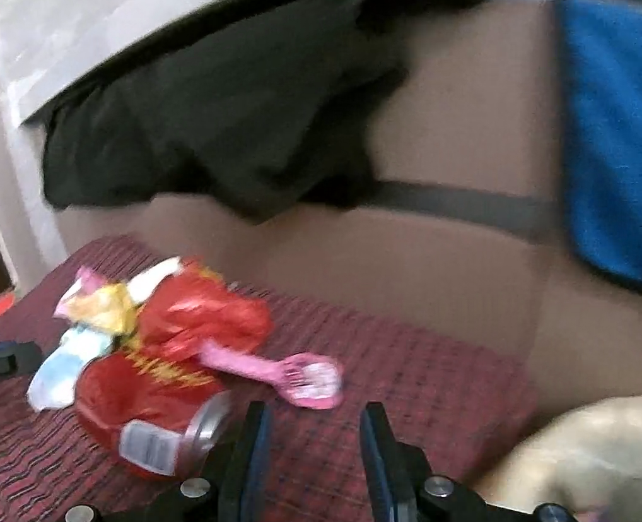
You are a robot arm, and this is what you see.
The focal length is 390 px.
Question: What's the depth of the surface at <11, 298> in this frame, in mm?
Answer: About 1618 millimeters.

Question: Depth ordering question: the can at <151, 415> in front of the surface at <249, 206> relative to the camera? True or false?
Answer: True.

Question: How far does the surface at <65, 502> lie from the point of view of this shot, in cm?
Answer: About 17.9 centimeters.

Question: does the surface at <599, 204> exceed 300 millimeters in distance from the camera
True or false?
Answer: False.

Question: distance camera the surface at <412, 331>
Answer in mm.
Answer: About 307 millimeters.

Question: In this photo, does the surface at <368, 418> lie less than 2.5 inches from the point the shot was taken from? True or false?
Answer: False.

